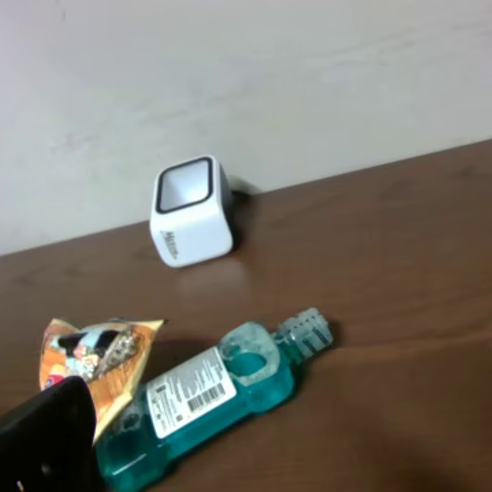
Prompt: Which horizontal direction, as seen in the wrist camera image, should the bottle near [194, 397] be moved so it's aligned with the gripper?
Response: Right

Prompt: Does the claw lie to the right of the bag near [93, 353] here? Reply YES or NO.
Response: YES

Prompt: Quick check: if the gripper pushes 10 in straight ahead, do the fingertips go beyond the bottle near [194, 397]? Reply YES or NO.
Response: YES

